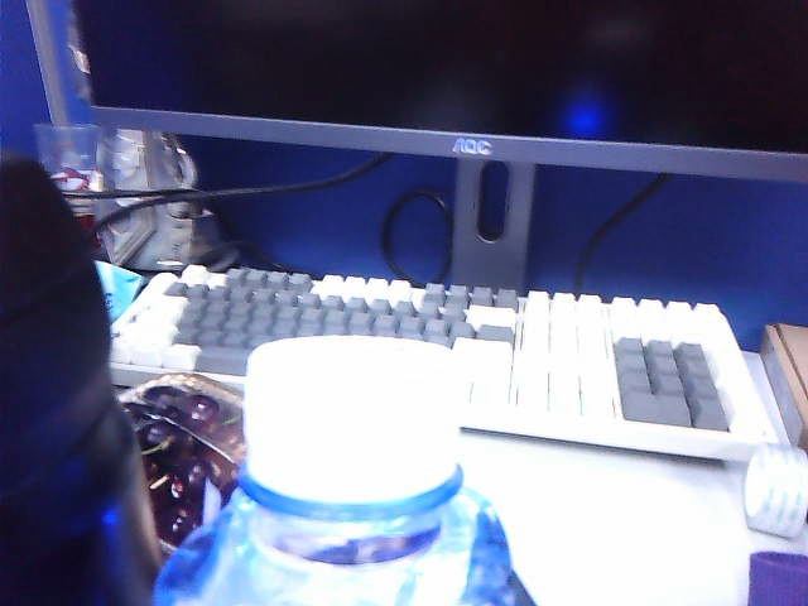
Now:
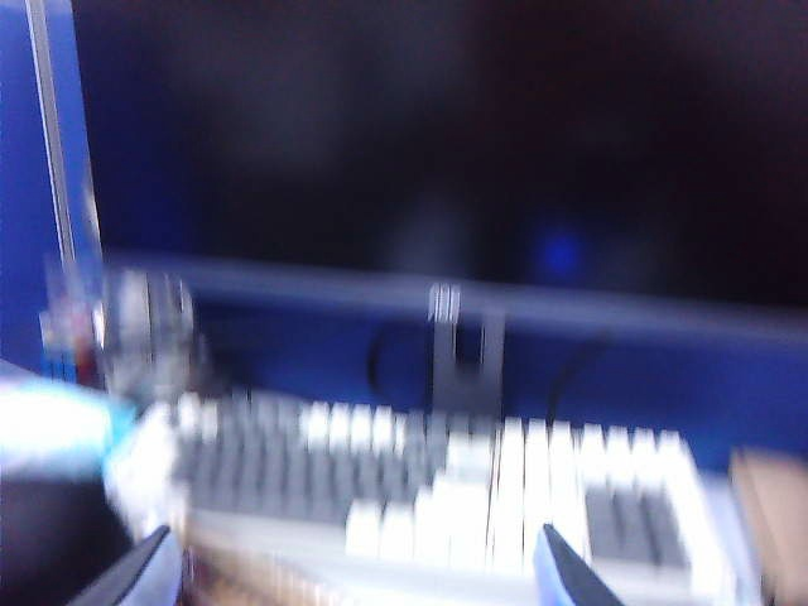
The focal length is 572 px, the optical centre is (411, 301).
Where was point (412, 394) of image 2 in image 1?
[429, 271]
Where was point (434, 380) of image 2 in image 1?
[453, 248]
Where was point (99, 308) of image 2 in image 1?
[94, 175]
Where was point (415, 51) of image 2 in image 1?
out of view
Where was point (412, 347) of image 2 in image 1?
[429, 218]
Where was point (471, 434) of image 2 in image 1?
[493, 298]
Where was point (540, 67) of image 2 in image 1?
out of view
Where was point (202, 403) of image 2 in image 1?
[209, 270]
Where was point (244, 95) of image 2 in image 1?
out of view
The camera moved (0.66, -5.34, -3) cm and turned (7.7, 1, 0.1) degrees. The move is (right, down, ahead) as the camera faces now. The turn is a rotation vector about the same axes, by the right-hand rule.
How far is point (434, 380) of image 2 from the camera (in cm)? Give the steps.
Match in image 1: (453, 248)
Lens distortion: small
Corrected for the turn = (453, 248) rotated by (-7.7, -1, -0.1) degrees = (443, 325)
Disparity in y = 325 - 380 = -55 px
Pixels from centre = 325 - 301 = 24 px
Depth = (focal length * move down - pixels from centre * move ahead) / disparity = (572 * (-5.34) - 24 * (-3)) / (-55) = (-3054.48 - (-72)) / (-55) = -2982.48 / (-55) = 54.2 cm
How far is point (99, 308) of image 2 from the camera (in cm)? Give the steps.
Match in image 1: (94, 175)
Lens distortion: small
Corrected for the turn = (94, 175) rotated by (-7.7, -1, -0.1) degrees = (87, 253)
Disparity in y = 253 - 308 = -55 px
Pixels from centre = 253 - 301 = -48 px
Depth = (focal length * move down - pixels from centre * move ahead) / disparity = (572 * (-5.34) - (-48) * (-3)) / (-55) = (-3054.48 - 144) / (-55) = -3198.48 / (-55) = 58.2 cm
